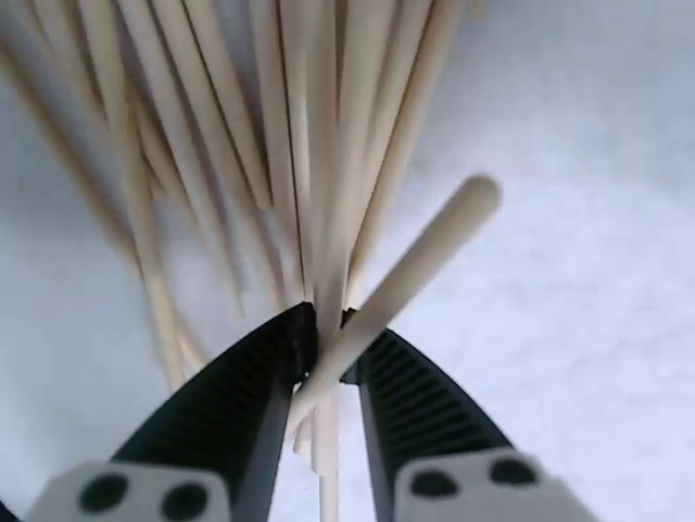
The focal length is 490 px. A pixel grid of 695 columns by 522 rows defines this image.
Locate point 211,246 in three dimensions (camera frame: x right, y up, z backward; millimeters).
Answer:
(-40, 4, -135)

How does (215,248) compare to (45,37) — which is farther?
(215,248)

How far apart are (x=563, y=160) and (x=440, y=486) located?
0.08 m

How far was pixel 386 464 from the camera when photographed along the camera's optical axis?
0.278 feet

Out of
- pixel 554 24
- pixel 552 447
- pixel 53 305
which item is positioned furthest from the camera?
pixel 552 447

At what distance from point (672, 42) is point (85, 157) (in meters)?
0.14

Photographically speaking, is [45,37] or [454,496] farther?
[45,37]

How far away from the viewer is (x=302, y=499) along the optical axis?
19.7cm

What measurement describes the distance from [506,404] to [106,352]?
0.13 m

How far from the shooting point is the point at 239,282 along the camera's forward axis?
14.2 centimetres

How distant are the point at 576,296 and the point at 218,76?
0.11 meters

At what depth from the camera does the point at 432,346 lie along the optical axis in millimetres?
150

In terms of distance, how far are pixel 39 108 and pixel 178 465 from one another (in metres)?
0.09

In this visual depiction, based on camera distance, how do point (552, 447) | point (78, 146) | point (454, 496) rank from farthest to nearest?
point (552, 447)
point (78, 146)
point (454, 496)

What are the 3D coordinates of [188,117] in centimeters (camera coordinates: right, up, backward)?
(-4.1, 3.5, -11.9)

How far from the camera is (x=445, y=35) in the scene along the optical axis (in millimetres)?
101

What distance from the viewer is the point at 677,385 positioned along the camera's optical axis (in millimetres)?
152

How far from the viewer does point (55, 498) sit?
2.79 inches

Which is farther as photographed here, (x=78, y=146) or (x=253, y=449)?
(x=78, y=146)

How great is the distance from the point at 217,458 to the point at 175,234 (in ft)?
0.23

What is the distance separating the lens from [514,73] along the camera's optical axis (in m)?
0.10

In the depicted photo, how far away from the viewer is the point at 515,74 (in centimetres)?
10.5

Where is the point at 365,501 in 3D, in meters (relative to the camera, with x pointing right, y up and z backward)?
(0.004, -0.096, -0.197)
